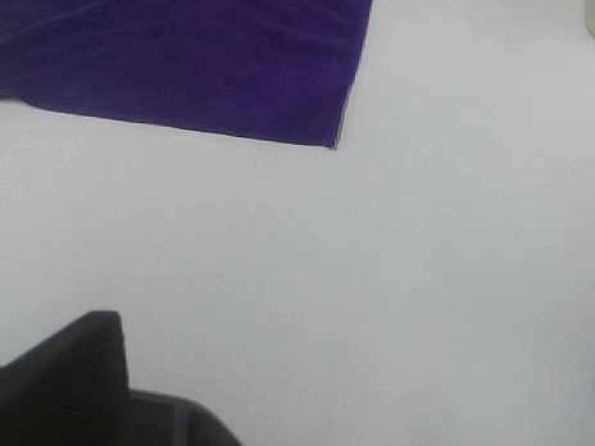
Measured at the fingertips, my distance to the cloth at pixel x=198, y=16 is 41.7cm.
